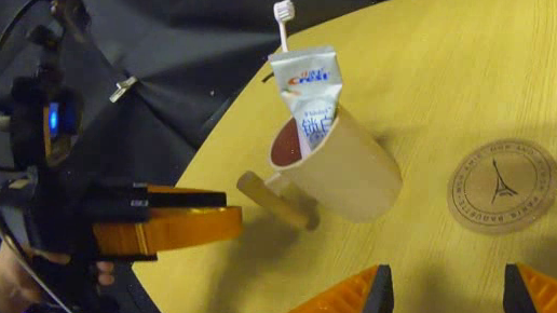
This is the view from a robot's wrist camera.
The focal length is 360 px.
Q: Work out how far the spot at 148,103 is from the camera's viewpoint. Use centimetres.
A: 112.9 centimetres
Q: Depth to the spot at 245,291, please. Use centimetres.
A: 38.2 centimetres
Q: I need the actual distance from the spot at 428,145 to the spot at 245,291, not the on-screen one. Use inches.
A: 10.9 inches
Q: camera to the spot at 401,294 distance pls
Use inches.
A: 9.3 inches
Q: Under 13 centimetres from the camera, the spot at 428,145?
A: no
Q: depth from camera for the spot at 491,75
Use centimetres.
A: 29.2 centimetres
